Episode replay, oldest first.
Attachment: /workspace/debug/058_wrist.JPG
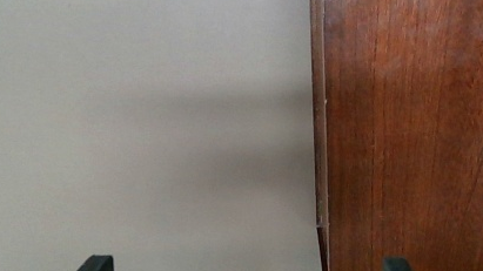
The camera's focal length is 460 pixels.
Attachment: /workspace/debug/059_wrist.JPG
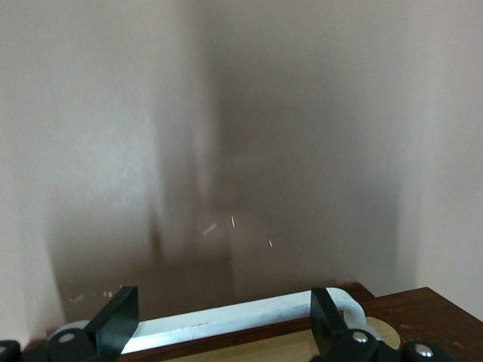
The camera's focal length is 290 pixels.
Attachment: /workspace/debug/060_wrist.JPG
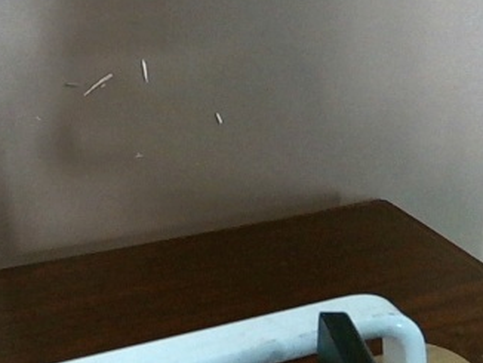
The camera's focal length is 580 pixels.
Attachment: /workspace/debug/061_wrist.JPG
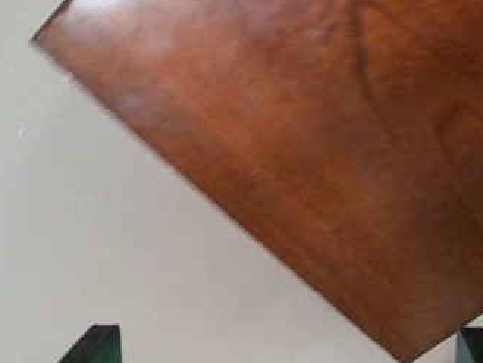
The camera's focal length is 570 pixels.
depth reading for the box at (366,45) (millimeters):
334
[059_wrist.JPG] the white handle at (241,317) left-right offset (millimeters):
9 right
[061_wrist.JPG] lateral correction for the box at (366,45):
right
